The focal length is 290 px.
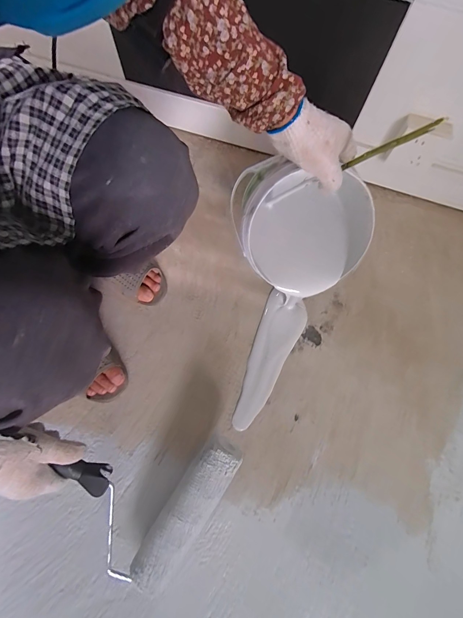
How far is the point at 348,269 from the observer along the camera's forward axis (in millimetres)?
487

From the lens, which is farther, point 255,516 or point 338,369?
point 338,369

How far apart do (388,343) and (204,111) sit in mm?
655

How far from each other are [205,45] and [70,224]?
0.748 feet

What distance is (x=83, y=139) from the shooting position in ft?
0.818

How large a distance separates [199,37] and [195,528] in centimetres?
59.7

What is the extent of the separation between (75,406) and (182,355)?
0.685 feet

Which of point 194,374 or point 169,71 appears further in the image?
point 169,71

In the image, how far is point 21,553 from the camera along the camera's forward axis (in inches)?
17.87

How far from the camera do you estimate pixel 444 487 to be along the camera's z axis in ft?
1.660

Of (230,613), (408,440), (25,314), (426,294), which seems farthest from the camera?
(426,294)

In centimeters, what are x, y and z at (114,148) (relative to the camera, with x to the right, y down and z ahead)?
(-9.9, -13.5, 24.6)

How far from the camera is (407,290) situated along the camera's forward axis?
0.628 metres

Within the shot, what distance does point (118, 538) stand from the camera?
0.467 meters

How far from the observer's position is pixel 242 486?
1.639 feet

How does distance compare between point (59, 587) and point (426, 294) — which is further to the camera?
point (426, 294)

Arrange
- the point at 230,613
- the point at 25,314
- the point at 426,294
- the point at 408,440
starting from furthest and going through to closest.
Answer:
the point at 426,294 > the point at 408,440 > the point at 230,613 > the point at 25,314

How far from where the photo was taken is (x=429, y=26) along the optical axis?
447 mm

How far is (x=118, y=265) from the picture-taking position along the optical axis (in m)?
0.457

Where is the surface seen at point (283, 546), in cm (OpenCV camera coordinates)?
(8.3, 38.3, 47.0)

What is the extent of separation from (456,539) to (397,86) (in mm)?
816

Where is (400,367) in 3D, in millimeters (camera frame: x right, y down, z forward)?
(333, 116, 574)

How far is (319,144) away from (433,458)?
555 mm
